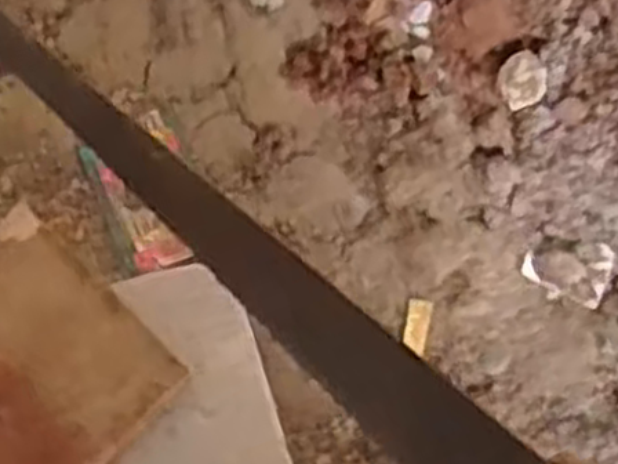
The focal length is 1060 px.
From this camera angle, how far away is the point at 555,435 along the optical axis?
27.80 inches

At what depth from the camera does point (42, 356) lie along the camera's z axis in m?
0.463

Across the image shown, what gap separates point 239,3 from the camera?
2.532ft

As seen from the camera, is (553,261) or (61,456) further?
(553,261)

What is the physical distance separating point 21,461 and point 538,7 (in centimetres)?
49.3

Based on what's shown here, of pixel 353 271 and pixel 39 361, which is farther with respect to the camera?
pixel 353 271

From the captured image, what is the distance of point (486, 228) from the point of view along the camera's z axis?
0.727 m

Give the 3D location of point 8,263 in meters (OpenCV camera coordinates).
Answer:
(-0.138, 0.014, 0.480)

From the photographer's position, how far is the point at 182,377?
467mm

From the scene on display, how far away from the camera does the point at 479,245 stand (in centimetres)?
72.3

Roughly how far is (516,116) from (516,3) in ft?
0.256

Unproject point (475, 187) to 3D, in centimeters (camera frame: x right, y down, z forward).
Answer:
(11.3, -3.1, 73.5)

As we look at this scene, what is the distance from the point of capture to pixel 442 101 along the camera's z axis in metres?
0.750

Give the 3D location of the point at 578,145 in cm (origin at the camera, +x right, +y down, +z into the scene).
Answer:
(18.3, -5.9, 73.9)

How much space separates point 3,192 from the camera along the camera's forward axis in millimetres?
743

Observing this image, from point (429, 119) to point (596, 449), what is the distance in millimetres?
244

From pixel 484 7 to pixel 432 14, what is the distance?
3.7 cm

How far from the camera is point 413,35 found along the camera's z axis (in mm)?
764

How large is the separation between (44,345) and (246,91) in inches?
13.60

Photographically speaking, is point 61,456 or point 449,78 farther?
point 449,78

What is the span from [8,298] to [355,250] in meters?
0.319
